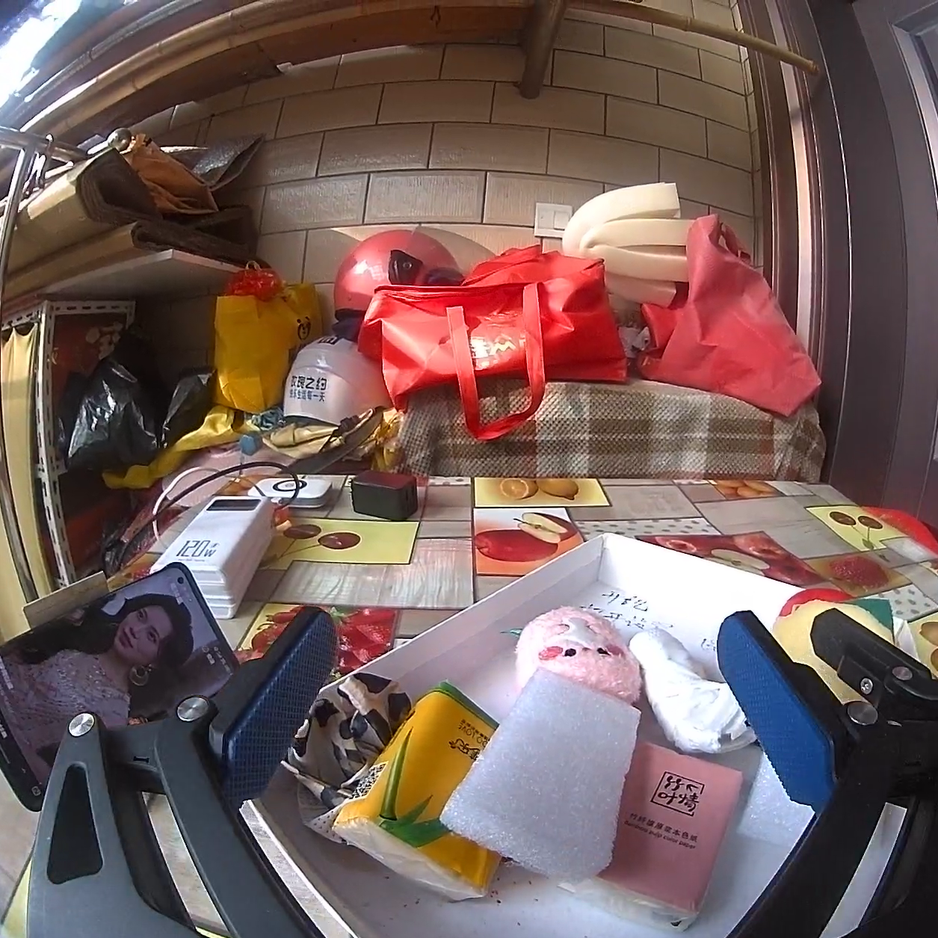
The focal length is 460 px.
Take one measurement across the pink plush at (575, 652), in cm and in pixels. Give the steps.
True size: about 6.0 cm
Opposite edges: (516, 645), (638, 661)
Size in pixels = sqrt((638 - 516)^2 + (661 - 645)^2) = 123 px
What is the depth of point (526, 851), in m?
0.10
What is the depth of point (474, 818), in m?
0.10
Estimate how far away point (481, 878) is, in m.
0.11
